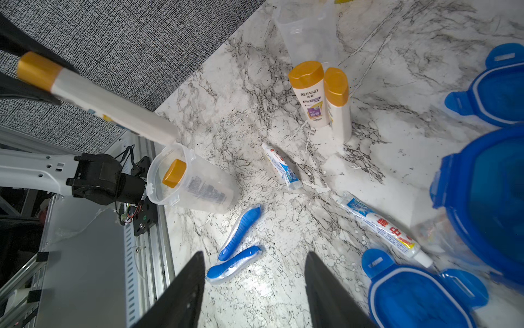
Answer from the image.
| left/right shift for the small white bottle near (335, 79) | Right: 0.087m. |
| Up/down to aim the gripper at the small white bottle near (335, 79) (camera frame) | Up. |
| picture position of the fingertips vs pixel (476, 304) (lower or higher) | Higher. |
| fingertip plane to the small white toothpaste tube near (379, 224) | 0.105m. |
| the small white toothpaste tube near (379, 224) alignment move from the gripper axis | Right: 0.150m and down: 0.079m. |
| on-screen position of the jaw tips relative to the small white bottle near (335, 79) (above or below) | Below. |
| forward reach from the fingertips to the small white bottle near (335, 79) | 0.156m. |
